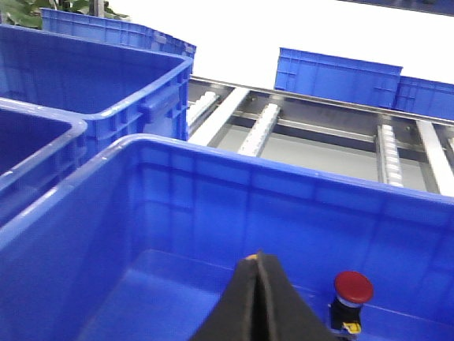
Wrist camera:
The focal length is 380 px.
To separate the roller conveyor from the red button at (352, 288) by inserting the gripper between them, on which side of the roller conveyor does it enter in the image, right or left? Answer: right
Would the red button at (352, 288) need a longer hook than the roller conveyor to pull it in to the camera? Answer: no
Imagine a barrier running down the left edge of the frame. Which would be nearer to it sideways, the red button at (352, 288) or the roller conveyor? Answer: the roller conveyor
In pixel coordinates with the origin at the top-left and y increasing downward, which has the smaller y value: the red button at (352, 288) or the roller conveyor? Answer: the roller conveyor
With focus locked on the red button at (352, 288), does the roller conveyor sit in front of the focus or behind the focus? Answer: behind the focus
